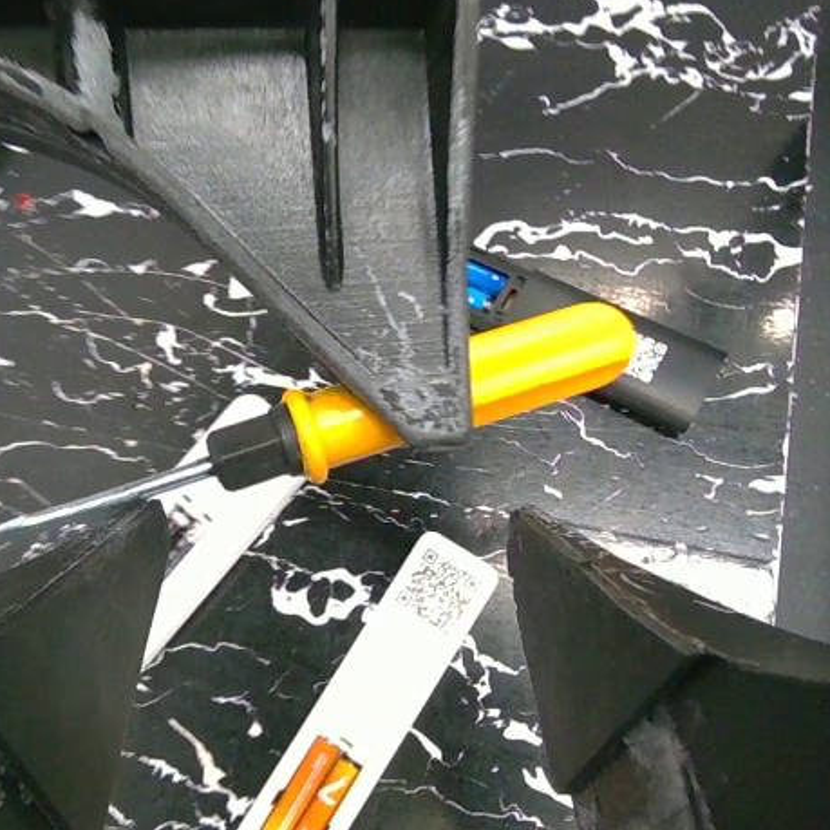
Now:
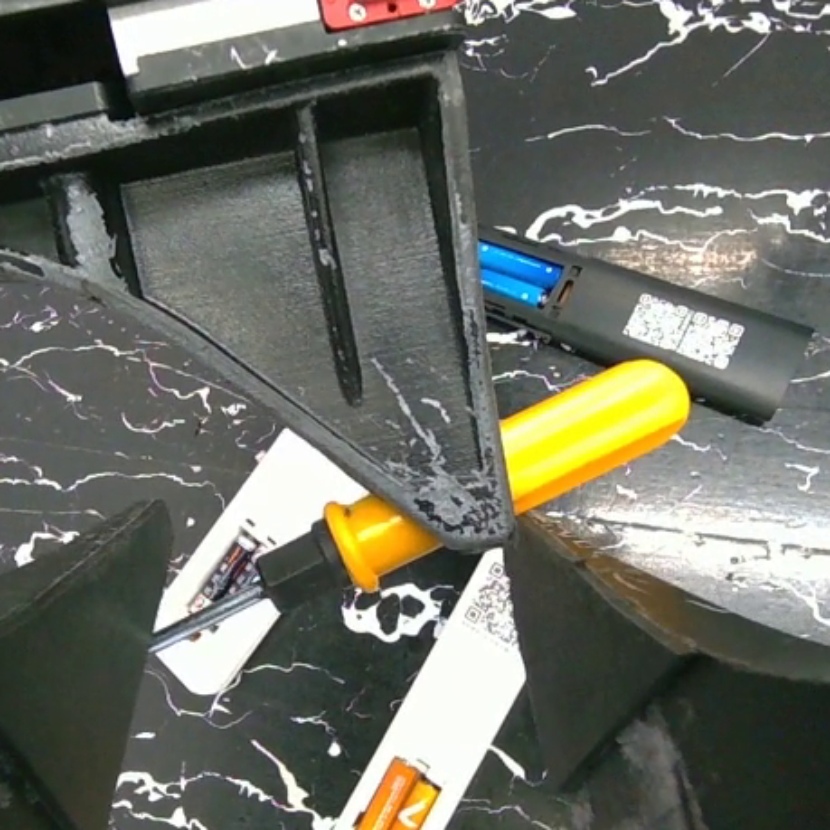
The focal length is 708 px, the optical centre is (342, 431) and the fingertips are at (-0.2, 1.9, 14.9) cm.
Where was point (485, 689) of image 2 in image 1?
[411, 671]
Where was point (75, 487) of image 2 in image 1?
out of view
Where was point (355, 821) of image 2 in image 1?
[273, 800]
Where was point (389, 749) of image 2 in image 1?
[312, 729]
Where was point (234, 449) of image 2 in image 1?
[171, 426]
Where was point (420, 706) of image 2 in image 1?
[346, 686]
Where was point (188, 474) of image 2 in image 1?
[122, 448]
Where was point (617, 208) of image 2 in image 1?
[560, 228]
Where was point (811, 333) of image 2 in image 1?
[723, 357]
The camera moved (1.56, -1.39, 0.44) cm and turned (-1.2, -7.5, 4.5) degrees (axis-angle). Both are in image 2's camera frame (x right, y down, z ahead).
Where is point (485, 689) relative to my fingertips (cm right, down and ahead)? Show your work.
Match in image 1: (411, 671)
Lens distortion: small
With the camera's turn undone = (411, 671) rotated by (1.2, 7.5, -4.5) degrees = (524, 650)
Shift in x = 524 - 485 = 39 px
Pixels from centre = 524 - 342 = 182 px
Depth = (focal length · move right - pixels from centre · move ahead) / shift = (708 · 1.56 - 182 · 0.44) / 39 = (1104.48 - 80.08) / 39 = 1024.4 / 39 = 26.3 cm
Right of the camera = (x - centre x) · depth / focal length = (485 - 342) · 26.3 / 708 = 5.3 cm
Down from the camera = (y - centre y) · depth / focal length = (689 - 431) · 26.3 / 708 = 9.6 cm
Offset = (right, down, depth) - fingertips = (5.3, 9.6, 26.3) - (-0.2, 1.9, 14.9) = (5.5, 7.7, 11.4) cm
Between the fingers? no
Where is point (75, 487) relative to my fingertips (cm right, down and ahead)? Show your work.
Match in image 1: out of view, so can't triangulate
Depth ≈ 37.8 cm
Right of the camera = (x - centre x) · depth / focal length = (75 - 342) · 37.8 / 708 = -14.3 cm
Down from the camera = (y - centre y) · depth / focal length = (487 - 431) · 37.8 / 708 = 3.0 cm
Offset = (right, down, depth) - fingertips = (-14.3, 3.0, 37.8) - (-0.2, 1.9, 14.9) = (-14.1, 1.1, 22.9) cm
Between the fingers? no
